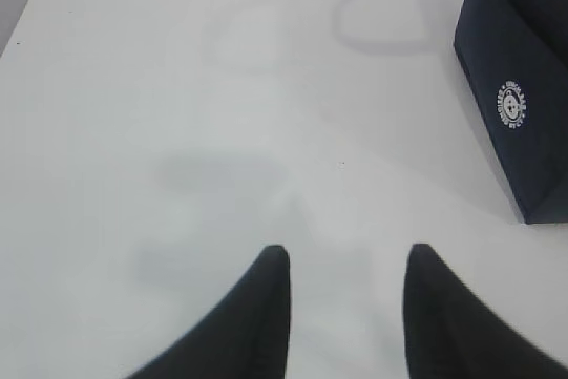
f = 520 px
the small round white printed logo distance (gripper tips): 28.8 centimeters
